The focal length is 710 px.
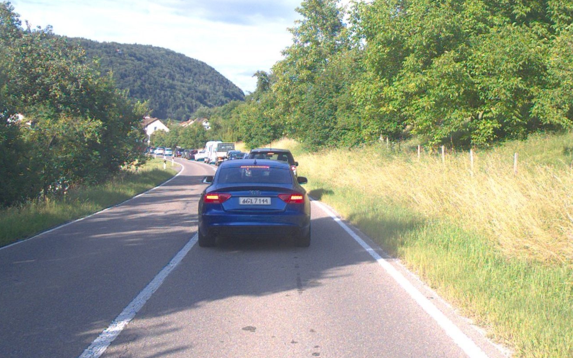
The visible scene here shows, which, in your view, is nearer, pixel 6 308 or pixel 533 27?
pixel 6 308

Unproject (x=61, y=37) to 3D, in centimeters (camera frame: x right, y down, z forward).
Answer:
(-901, -542, 2868)

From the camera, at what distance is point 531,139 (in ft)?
90.4

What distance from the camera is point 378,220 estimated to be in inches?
539

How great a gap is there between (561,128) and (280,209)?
20.2m

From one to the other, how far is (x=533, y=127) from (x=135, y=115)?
1927 cm

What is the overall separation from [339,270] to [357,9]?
75.3 feet

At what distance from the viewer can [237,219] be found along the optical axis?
10647mm

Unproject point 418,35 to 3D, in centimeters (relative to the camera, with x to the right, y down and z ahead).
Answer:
(495, -512, 2643)

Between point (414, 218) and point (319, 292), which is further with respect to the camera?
point (414, 218)

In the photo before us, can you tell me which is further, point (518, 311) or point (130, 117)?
point (130, 117)

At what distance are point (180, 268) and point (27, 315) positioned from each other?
116 inches

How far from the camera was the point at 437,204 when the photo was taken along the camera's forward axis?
15.8 meters

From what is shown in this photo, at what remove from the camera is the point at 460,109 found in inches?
1068

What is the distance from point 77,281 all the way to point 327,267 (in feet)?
10.6

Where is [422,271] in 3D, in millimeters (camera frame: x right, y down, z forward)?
(1776, 1147, 9248)

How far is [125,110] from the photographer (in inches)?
1416

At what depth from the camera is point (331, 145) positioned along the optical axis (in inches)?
2122

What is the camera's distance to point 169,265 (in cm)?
972

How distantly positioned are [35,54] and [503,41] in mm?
19934

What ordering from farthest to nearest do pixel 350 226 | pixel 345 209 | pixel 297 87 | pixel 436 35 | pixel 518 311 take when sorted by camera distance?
pixel 297 87
pixel 436 35
pixel 345 209
pixel 350 226
pixel 518 311

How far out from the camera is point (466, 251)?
9860 mm

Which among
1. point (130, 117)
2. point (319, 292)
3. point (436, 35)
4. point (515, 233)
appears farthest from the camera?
point (130, 117)
